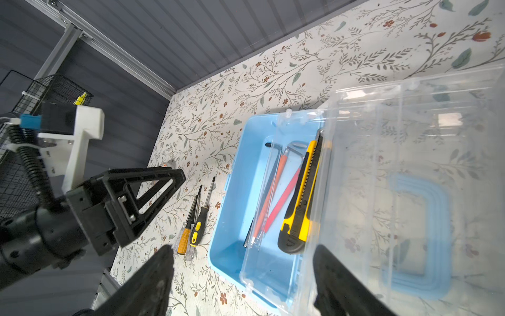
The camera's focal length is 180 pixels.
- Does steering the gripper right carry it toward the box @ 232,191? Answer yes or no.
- No.
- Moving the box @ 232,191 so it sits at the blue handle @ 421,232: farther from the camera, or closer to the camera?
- Closer.
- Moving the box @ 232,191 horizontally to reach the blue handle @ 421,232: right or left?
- Right.
